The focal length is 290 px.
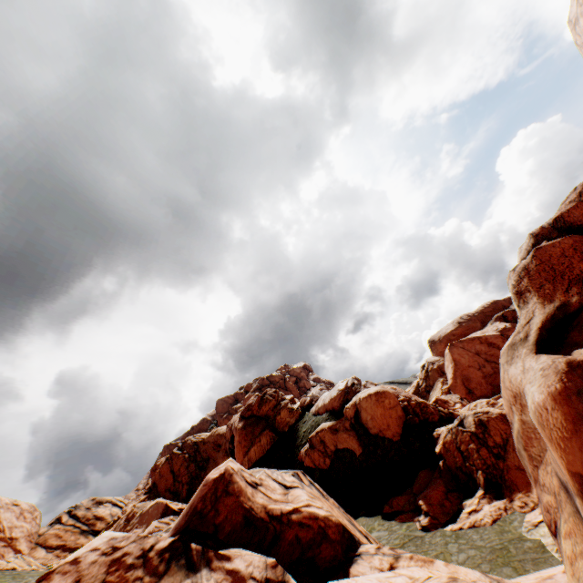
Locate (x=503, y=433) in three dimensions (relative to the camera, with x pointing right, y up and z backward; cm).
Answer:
(1585, -1060, -2181)

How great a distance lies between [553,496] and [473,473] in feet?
56.4

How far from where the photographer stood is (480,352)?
5584cm

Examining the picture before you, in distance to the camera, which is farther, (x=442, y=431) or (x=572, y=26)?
(x=442, y=431)

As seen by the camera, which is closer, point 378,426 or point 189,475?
point 378,426

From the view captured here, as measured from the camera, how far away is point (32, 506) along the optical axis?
6384cm

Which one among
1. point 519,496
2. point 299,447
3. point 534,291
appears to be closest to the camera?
point 534,291

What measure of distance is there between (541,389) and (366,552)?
10168mm

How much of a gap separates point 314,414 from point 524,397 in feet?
114

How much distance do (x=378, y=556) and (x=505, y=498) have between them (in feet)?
42.8

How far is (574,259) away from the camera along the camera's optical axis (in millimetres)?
10875

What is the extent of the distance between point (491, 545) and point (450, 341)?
59.2 meters

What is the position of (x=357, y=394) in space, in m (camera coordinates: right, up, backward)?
(7.78, -12.18, -34.34)

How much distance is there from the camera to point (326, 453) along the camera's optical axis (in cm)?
3256

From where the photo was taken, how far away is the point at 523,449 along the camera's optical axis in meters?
9.28

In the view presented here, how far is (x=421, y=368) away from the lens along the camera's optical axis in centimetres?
7256

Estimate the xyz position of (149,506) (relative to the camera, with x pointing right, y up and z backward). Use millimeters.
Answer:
(-17418, -26491, -35844)

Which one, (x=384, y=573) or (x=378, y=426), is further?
(x=378, y=426)

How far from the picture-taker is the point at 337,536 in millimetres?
11914

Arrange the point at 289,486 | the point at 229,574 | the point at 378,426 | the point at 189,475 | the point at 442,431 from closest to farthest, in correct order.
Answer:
the point at 229,574 → the point at 289,486 → the point at 442,431 → the point at 378,426 → the point at 189,475

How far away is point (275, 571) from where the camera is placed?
29.3 ft

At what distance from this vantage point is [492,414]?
23141 millimetres

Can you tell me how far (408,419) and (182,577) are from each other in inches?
1047
